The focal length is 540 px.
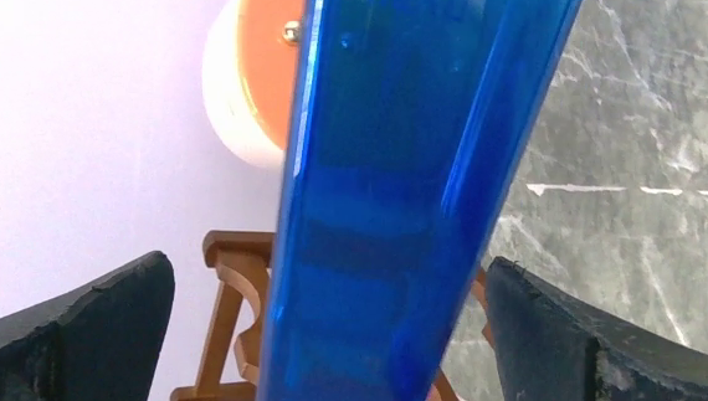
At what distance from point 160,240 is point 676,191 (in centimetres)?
52.1

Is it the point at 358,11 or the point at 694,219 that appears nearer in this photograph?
the point at 358,11

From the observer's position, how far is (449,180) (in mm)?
141

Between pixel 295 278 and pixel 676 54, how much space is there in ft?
1.141

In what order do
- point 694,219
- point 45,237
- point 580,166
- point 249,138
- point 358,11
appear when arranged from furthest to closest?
point 45,237
point 249,138
point 580,166
point 694,219
point 358,11

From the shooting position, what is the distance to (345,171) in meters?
0.140

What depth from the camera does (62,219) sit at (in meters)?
0.584

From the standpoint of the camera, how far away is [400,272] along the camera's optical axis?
15.7 centimetres

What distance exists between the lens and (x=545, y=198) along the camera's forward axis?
472 mm

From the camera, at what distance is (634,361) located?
0.080m

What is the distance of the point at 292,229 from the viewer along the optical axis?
151mm

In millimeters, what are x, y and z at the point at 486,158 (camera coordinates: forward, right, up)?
(137, 34, 11)

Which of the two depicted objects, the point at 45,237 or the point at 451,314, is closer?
the point at 451,314

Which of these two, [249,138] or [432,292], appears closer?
[432,292]

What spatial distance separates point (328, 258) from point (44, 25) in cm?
55.9

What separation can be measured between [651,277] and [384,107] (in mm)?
331

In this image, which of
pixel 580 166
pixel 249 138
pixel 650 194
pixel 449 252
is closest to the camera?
pixel 449 252

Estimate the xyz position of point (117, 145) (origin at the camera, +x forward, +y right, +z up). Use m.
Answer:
(0.601, -0.267, 0.061)

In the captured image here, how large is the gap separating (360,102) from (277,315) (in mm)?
76

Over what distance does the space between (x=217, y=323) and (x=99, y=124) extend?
0.273 m

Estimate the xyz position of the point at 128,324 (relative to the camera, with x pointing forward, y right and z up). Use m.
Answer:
(0.117, -0.050, -0.027)

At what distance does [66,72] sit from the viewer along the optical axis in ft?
1.889

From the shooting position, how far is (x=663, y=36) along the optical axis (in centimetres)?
38.3
